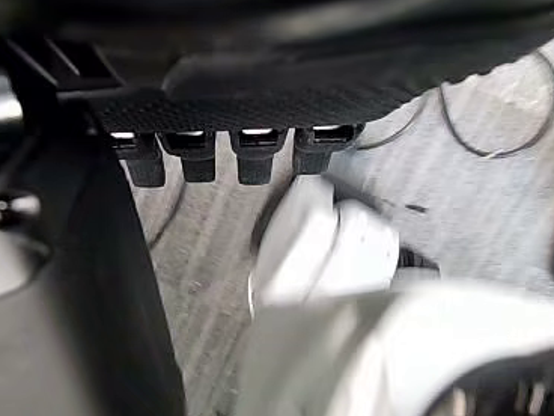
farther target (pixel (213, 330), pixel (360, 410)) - pixel (213, 330)
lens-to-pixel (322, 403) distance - 12.0 cm
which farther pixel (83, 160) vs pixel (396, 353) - pixel (396, 353)
